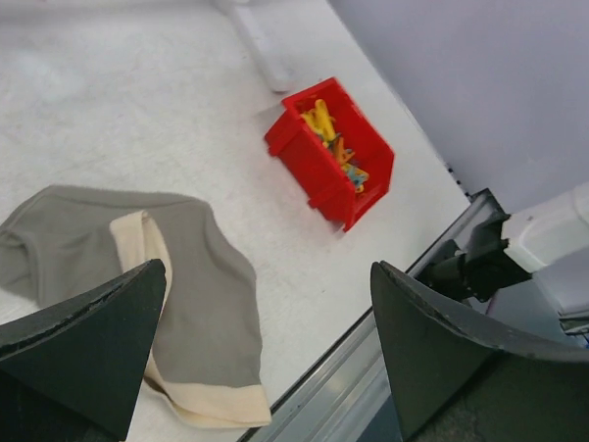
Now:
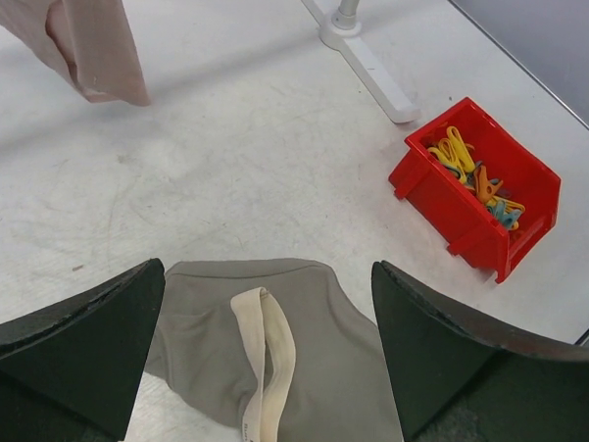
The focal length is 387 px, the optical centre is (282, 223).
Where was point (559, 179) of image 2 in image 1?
[393, 155]
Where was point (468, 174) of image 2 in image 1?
[329, 142]
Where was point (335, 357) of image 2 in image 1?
[207, 284]
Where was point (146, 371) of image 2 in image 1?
[9, 291]
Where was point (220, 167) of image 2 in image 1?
[102, 100]
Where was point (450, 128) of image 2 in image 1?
[318, 101]
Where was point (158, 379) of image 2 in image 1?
[23, 300]
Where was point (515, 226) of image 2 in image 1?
[361, 189]
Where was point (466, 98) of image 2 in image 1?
[333, 78]
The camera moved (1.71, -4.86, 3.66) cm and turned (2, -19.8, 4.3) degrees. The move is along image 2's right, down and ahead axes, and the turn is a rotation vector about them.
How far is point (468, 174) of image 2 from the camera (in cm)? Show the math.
Same point in image 1: (329, 142)
Lens distortion: small
With the camera's turn undone = (329, 142) rotated by (-2, 19.8, -4.3) degrees = (469, 139)
Parallax in y = 139 - 174 = -35 px
Pixels from centre = 139 - 223 = -84 px
Depth = (focal length · move down - pixels from centre · move ahead) / parallax = (387 · (-4.86) - (-84) · 3.66) / (-35) = (-1880.82 - (-307.44)) / (-35) = -1573.38 / (-35) = 45.0 cm
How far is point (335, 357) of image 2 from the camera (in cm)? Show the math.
Same point in image 1: (207, 284)
Lens distortion: small
With the camera's turn undone = (207, 284) rotated by (-2, 19.8, -4.3) degrees = (347, 298)
Parallax in y = 298 - 357 = -59 px
Pixels from centre = 298 - 223 = 75 px
Depth = (focal length · move down - pixels from centre · move ahead) / parallax = (387 · (-4.86) - 75 · 3.66) / (-59) = (-1880.82 - 274.5) / (-59) = -2155.32 / (-59) = 36.5 cm
